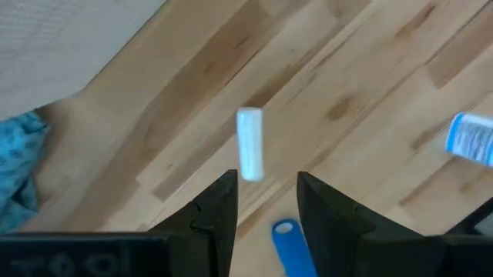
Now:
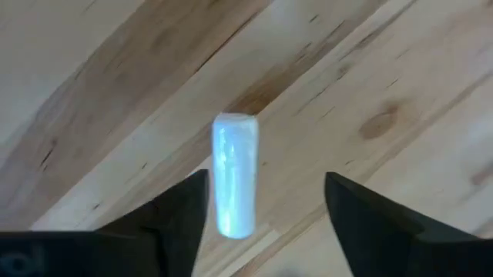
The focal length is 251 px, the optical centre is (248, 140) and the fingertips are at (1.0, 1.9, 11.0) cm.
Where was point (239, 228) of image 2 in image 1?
[256, 175]
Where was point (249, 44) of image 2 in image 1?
[256, 66]
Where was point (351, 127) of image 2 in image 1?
[321, 112]
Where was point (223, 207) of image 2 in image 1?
[245, 160]
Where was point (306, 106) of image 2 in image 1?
[292, 101]
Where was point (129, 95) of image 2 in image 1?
[190, 100]
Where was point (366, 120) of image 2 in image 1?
[331, 108]
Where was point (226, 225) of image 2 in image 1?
[248, 174]
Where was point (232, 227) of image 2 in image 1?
[251, 175]
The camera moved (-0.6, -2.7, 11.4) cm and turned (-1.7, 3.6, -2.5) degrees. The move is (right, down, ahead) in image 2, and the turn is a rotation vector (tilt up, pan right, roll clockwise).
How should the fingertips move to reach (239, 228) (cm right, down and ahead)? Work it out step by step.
Match in image 1: (256, 175)
Lens distortion: small
Corrected for the turn = (256, 175) rotated by (1.7, -3.6, 2.5) degrees = (239, 167)
Parallax in y = 167 − 228 = -61 px
Pixels from centre = 167 − 140 = 27 px
Depth = (focal length × move down − pixels from centre × move ahead) ÷ parallax = (251 × (-2.7) − 27 × 11.4) ÷ (-61) = (-677.7 − 307.8) ÷ (-61) = -985.5 ÷ (-61) = 16.2 cm
Right of the camera = (x − centre x) × depth ÷ focal length = (239 − 248) × 16.2 ÷ 251 = -0.6 cm
Down from the camera = (y − centre y) × depth ÷ focal length = (228 − 140) × 16.2 ÷ 251 = 5.7 cm
Offset = (right, down, depth) − fingertips = (-0.6, 5.7, 16.2) − (1.0, 1.9, 11.0) = (-1.6, 3.8, 5.2) cm
Between the fingers? no
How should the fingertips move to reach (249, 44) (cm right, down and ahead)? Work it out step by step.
Match in image 1: (256, 66)
Lens distortion: small, but the point shifts too little to triangulate reliably
Estimated depth ≈ 14.8 cm
Right of the camera = (x − centre x) × depth ÷ focal length = (249 − 248) × 14.8 ÷ 251 = 0.1 cm
Down from the camera = (y − centre y) × depth ÷ focal length = (44 − 140) × 14.8 ÷ 251 = -5.7 cm
Offset = (right, down, depth) − fingertips = (0.1, -5.7, 14.8) − (1.0, 1.9, 11.0) = (-0.9, -7.6, 3.8) cm
Between the fingers? no
